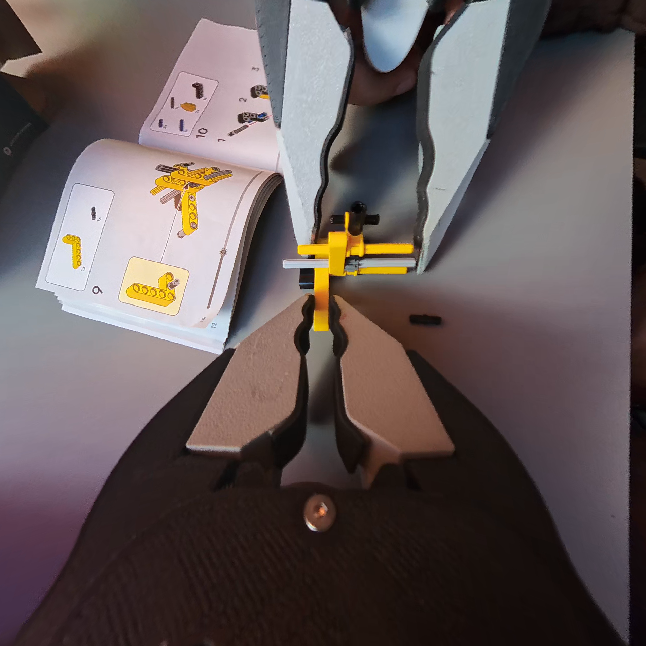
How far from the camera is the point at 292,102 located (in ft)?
0.370

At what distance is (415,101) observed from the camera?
18.6 centimetres

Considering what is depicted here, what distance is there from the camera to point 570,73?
0.188 m

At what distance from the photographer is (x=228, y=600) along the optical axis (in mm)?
40

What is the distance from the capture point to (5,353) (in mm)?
152

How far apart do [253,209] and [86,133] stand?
5.98 inches

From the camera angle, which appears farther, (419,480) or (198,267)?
(198,267)

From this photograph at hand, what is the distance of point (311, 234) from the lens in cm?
14.0

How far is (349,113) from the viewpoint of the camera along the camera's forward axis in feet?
0.609

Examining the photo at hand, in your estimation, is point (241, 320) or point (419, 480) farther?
point (241, 320)

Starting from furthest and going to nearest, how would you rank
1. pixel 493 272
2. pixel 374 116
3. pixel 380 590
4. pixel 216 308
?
pixel 374 116 > pixel 493 272 > pixel 216 308 > pixel 380 590

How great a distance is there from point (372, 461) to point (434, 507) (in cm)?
2.1

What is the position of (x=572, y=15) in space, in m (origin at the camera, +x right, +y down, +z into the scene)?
(0.172, -0.211, 0.186)

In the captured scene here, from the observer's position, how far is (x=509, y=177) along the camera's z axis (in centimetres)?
17.1

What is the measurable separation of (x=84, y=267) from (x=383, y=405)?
16.2 cm

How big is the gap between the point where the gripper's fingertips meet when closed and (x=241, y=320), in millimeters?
48

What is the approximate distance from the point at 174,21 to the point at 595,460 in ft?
1.303

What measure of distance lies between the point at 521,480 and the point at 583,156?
0.219m

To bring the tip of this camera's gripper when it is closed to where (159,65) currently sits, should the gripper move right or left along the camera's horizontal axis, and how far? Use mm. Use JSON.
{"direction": "left", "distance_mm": 120}

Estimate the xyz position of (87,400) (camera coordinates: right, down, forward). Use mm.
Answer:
(-126, 42, 146)

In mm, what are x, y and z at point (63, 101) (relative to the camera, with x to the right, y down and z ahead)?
(-185, -158, 193)

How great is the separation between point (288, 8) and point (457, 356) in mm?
165

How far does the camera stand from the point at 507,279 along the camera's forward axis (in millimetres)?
156

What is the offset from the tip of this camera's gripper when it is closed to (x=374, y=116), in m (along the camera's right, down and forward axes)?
(0.036, -0.125, 0.032)

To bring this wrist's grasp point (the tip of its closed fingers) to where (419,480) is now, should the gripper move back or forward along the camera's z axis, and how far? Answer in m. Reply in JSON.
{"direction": "back", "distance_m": 0.094}

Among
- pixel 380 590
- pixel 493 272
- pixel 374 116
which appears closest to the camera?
pixel 380 590

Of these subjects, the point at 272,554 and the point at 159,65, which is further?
the point at 159,65
